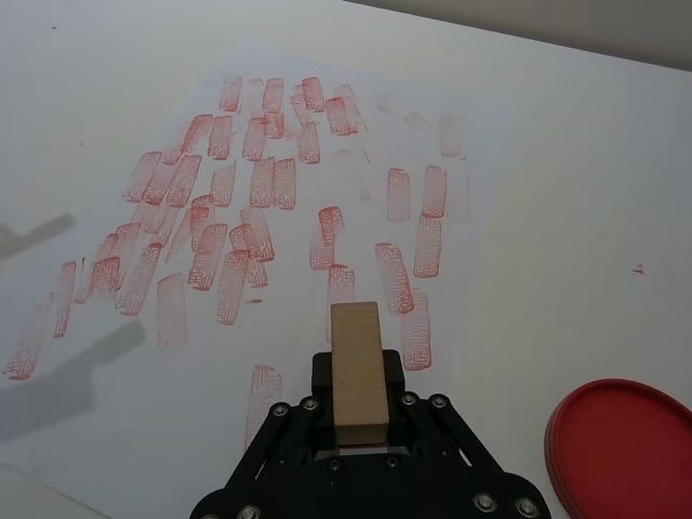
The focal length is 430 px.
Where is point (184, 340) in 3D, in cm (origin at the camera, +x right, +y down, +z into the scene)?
(-6.8, 3.4, 17.9)

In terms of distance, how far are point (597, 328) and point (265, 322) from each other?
0.138 m

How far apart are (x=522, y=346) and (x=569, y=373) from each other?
0.020 meters

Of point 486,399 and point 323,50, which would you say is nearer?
point 486,399

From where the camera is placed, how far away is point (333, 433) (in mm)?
145

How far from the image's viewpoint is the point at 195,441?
0.517ft

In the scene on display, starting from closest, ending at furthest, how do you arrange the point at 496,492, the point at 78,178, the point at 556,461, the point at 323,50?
1. the point at 496,492
2. the point at 556,461
3. the point at 78,178
4. the point at 323,50

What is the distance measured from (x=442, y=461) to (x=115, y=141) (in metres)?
0.229

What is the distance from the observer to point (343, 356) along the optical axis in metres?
0.155

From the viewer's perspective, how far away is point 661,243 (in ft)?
0.628

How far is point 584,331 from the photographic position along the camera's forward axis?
17.5 cm

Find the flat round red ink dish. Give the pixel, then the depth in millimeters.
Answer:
(622, 438), 148 millimeters

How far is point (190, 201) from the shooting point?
0.214m

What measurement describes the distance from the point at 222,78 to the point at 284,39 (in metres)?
0.050

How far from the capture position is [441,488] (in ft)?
0.331

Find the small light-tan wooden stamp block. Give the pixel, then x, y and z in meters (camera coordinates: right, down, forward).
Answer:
[357, 362], at (0.004, 0.037, 0.153)

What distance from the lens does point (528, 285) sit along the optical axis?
0.186 meters

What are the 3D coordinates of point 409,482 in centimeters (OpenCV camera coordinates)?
(1.5, 5.4, 10.3)

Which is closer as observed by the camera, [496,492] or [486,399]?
[496,492]
